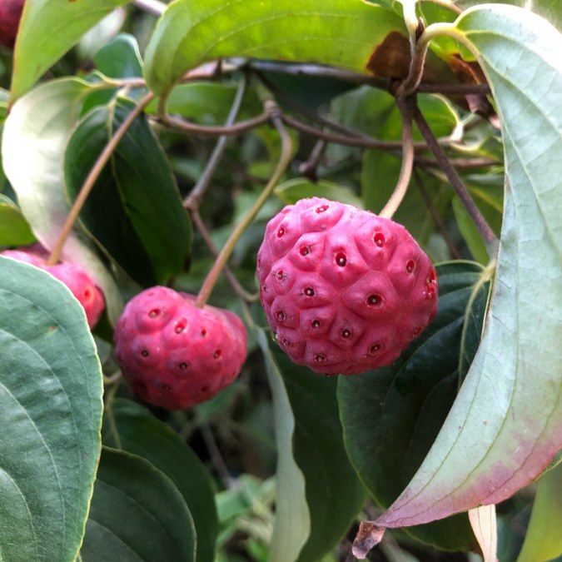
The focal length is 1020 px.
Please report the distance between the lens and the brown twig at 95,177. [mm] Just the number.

169

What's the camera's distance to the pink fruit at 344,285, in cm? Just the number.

13.6

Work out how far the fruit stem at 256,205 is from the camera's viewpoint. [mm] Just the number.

174

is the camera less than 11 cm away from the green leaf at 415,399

no

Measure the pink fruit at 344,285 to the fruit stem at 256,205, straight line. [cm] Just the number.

4.2

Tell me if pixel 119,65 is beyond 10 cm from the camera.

yes

